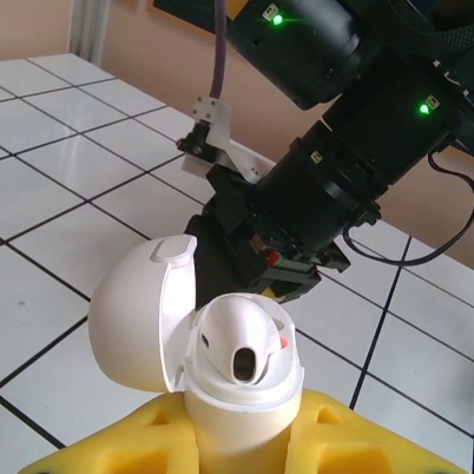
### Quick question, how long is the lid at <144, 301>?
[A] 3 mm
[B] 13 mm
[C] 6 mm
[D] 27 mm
D

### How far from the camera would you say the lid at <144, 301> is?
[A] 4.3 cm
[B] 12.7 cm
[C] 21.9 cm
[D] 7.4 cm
D

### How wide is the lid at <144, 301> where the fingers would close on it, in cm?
1.7 cm.

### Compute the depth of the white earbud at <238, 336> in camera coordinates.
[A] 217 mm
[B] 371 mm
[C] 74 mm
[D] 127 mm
C

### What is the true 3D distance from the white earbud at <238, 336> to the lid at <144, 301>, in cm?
1.6 cm.

